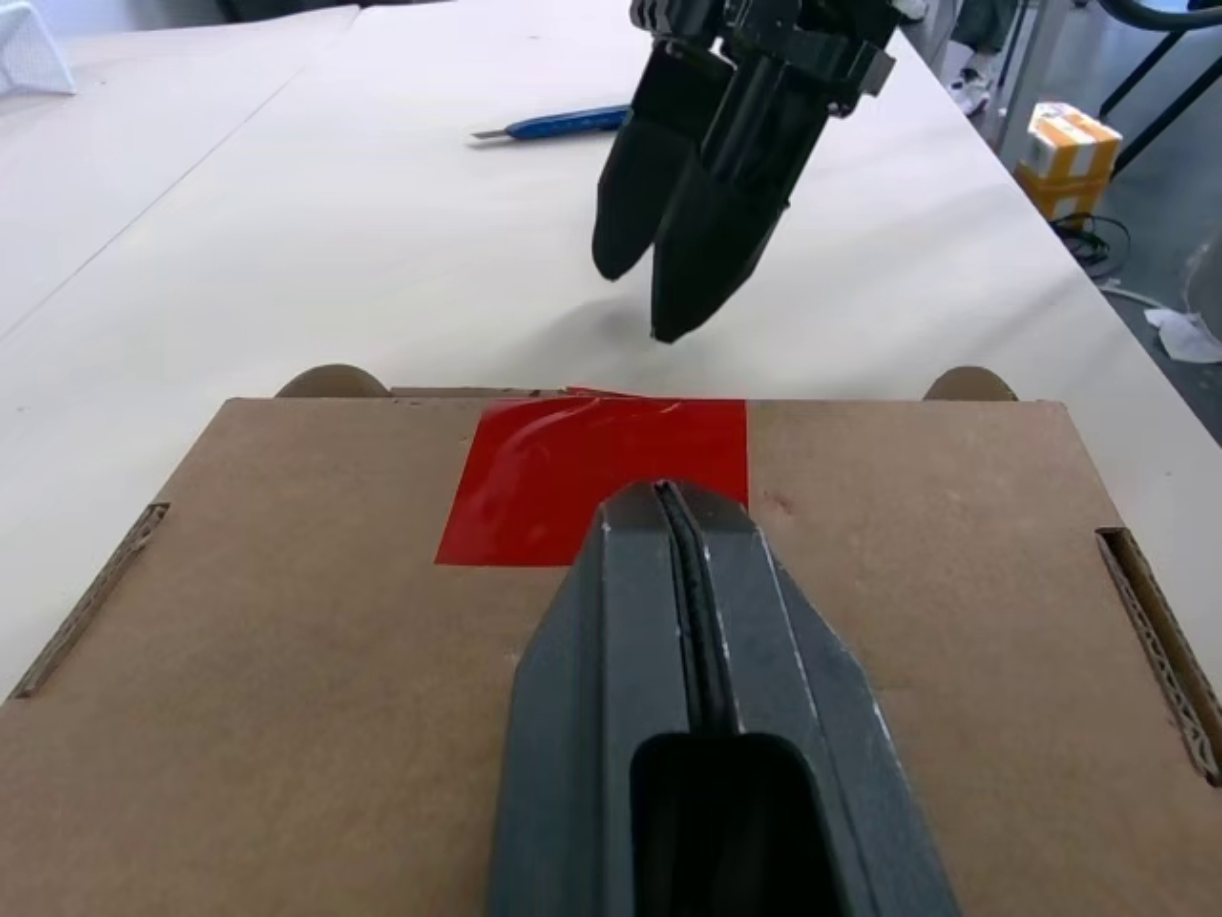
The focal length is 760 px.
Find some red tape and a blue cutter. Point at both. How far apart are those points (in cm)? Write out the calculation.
Red tape: pixel (590, 476), depth ≈ 11.6 cm
Blue cutter: pixel (554, 125), depth ≈ 38.9 cm
Offset across the image ≈ 17.9 cm
Depth offset = 38.9 − 11.6 = 27.3 cm
Total distance = √(offset across the image² + depth offset²) = √(17.9² + 27.3²) = 32.6 cm
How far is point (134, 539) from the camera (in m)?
0.113
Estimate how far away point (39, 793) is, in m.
0.084
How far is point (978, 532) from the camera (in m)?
0.107
